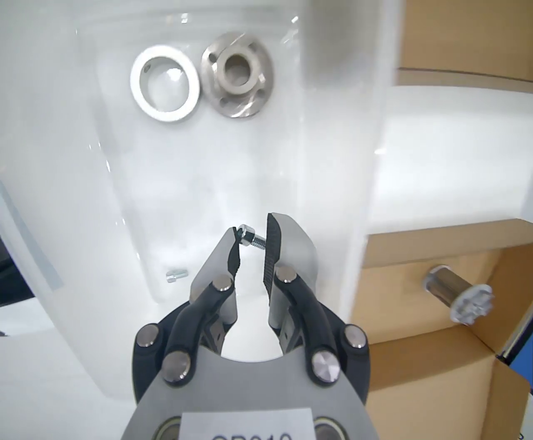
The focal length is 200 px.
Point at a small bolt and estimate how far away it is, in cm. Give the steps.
Location: (175, 274)
Edge pixels: (166, 278), (187, 271)
Span in the image = sqrt((187 - 166)^2 + (278 - 271)^2) = 22 px
True span ≈ 2.6 cm
Depth = focal length * true span / span in the image = 200 * 2.6 / 22 = 23.6 cm
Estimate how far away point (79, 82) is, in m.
0.148
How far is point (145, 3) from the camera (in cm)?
13.2
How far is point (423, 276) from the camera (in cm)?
27.1
